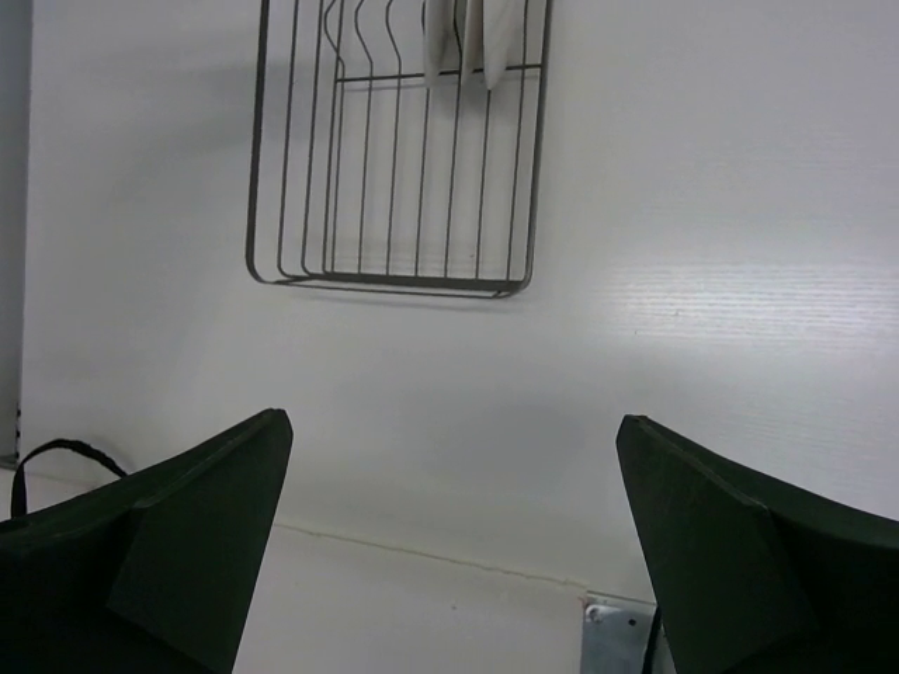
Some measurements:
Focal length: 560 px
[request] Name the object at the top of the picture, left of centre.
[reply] It is a dark wire rack.
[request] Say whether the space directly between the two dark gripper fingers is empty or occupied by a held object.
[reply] The space between the fingers is empty, with nothing being held.
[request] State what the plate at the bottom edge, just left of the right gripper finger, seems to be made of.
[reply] Grey metal
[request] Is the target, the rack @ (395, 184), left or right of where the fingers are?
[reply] left
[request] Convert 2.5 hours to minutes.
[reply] 2.5 hours is 150 minutes.
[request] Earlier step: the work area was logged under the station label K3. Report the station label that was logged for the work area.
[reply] K3
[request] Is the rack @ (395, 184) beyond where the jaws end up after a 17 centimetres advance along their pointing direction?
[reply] yep
